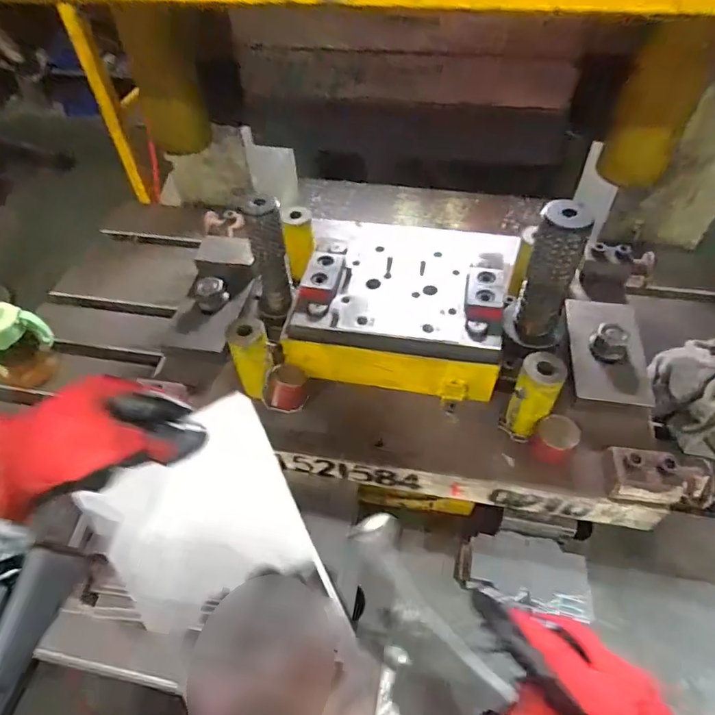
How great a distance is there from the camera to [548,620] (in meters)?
0.308

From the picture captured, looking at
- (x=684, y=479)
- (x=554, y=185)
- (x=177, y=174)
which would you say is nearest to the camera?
(x=684, y=479)

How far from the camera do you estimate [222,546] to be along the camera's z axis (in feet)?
1.166

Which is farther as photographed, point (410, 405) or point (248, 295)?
point (248, 295)

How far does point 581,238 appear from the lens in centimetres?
46.4

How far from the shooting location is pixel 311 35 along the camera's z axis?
0.322 metres

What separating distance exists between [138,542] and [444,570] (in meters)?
0.372

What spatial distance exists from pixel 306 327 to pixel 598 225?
0.660 meters

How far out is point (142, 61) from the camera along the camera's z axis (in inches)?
12.18

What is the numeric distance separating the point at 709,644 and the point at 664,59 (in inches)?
22.46

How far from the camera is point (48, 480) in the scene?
276 mm

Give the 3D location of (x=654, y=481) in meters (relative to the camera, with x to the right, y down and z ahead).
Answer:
(0.269, 0.113, 0.459)

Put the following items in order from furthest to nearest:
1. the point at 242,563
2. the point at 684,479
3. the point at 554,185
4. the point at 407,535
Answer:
the point at 554,185
the point at 407,535
the point at 684,479
the point at 242,563

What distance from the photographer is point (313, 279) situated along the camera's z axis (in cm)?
56.5

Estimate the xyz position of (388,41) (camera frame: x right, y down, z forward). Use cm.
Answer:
(2.0, -20.5, 32.9)

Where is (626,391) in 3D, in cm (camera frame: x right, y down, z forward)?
(28.8, 3.6, 54.2)

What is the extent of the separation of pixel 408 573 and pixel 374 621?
65mm

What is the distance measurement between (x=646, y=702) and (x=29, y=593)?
1.107ft

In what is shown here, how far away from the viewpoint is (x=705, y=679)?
51.3 centimetres

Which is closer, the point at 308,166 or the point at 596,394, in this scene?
the point at 596,394

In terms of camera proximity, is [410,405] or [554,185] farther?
[554,185]

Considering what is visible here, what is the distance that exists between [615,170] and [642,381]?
32.0cm

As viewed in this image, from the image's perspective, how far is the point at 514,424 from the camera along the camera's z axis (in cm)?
54.1
